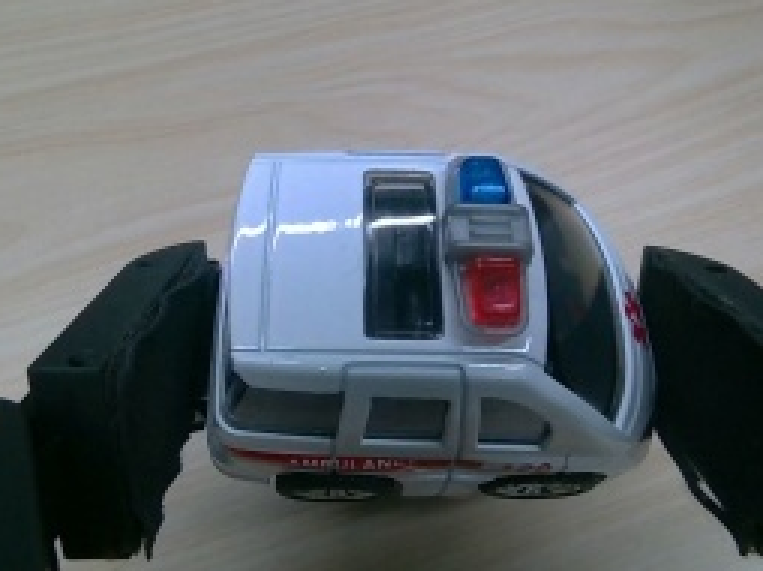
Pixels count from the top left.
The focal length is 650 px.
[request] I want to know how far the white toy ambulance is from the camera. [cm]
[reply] 7.4
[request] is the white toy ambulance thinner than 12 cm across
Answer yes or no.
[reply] yes
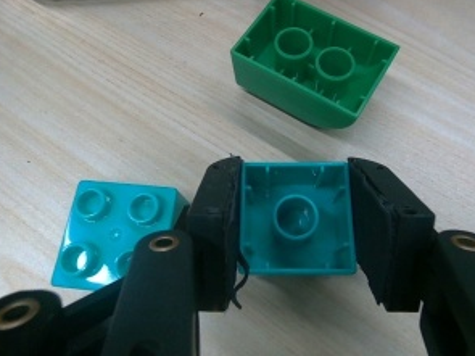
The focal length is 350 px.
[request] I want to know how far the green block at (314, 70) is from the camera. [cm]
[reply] 11.8
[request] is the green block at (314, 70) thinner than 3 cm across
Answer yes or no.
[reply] no
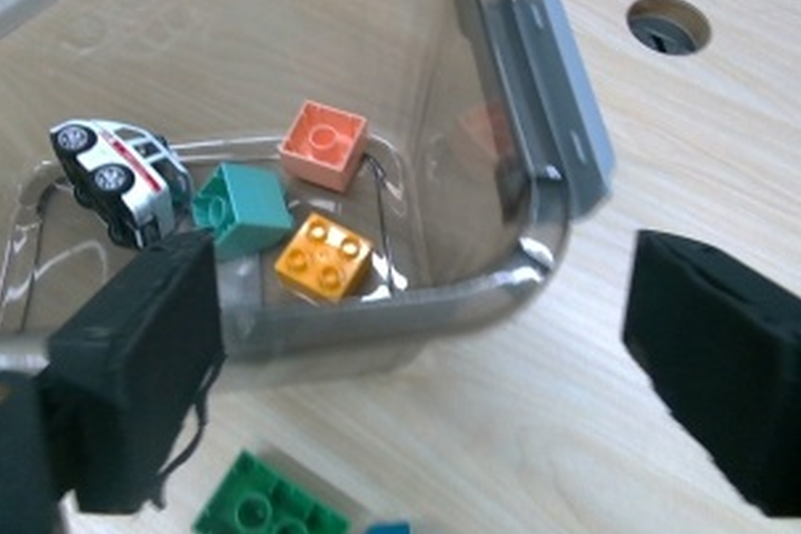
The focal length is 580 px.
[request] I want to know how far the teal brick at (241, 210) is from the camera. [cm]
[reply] 24.6
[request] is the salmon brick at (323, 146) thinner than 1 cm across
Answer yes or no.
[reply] no
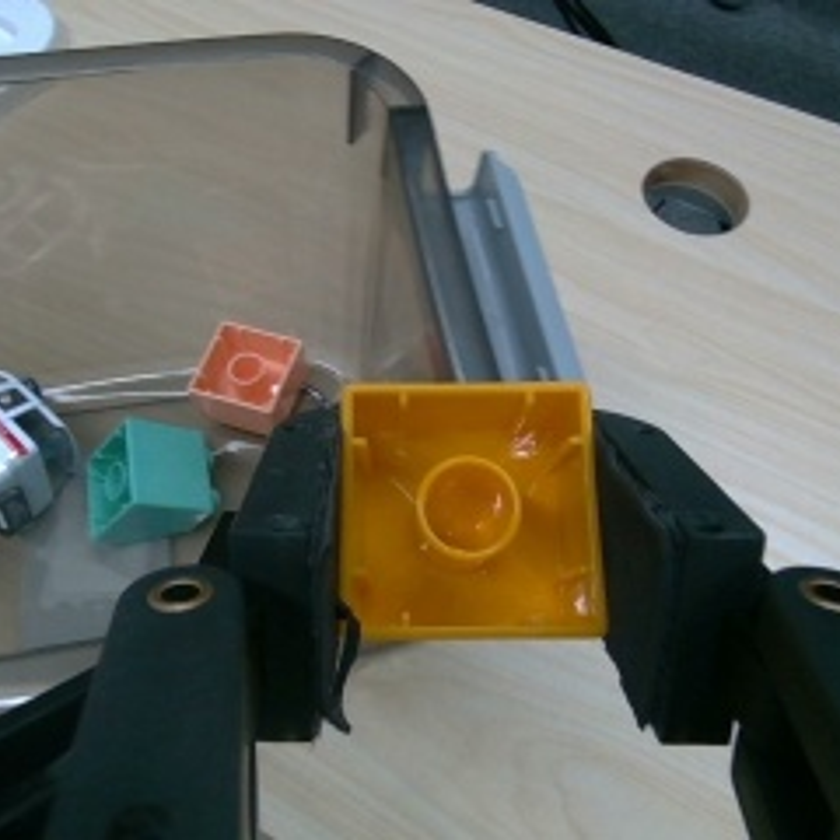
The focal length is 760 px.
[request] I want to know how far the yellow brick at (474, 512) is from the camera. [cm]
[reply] 9.7
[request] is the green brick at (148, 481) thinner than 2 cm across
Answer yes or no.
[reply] no
